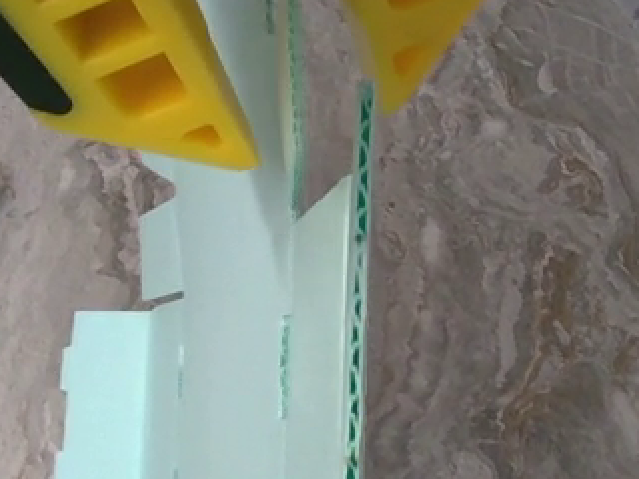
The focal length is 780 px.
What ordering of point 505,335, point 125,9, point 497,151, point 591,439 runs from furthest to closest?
point 497,151
point 505,335
point 591,439
point 125,9

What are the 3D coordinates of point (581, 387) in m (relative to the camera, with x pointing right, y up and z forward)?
(0.154, -0.087, 0.449)

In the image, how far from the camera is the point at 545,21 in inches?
24.58

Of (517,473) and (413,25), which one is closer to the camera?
(413,25)

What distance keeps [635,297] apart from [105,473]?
341mm

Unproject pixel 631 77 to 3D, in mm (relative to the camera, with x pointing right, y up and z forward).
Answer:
(240, 124, 604)

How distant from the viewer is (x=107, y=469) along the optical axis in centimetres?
32.3

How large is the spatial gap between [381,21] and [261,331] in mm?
77

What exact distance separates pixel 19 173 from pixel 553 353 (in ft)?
1.102

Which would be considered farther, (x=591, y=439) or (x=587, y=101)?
(x=587, y=101)

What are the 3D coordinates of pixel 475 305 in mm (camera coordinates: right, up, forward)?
(94, -40, 469)

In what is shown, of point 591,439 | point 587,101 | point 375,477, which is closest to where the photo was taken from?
point 375,477

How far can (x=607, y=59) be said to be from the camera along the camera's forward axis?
2.008 feet

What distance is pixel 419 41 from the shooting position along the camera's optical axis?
4.92 inches

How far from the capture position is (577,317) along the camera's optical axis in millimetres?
476

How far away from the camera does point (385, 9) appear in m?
0.118

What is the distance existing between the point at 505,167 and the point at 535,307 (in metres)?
0.108

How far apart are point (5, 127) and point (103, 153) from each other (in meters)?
0.062

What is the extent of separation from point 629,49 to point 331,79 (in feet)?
0.818

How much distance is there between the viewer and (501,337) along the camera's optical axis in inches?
18.09

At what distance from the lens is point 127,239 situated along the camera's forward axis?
0.458 meters

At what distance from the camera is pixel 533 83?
1.913ft

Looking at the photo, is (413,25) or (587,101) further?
(587,101)
